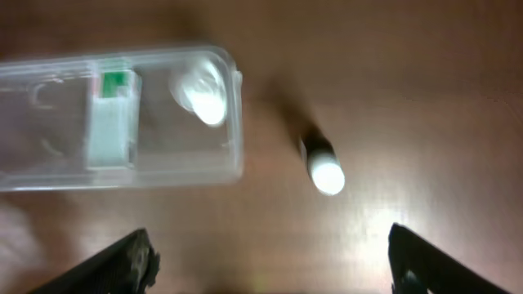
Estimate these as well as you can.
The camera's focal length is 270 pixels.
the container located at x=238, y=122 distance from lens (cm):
35.7
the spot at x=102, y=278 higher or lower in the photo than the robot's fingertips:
lower
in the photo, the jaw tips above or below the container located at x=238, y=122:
below
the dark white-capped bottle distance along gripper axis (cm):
15.1
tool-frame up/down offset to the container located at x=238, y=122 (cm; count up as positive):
-4.9
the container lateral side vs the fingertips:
left
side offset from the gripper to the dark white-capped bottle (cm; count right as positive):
5.8
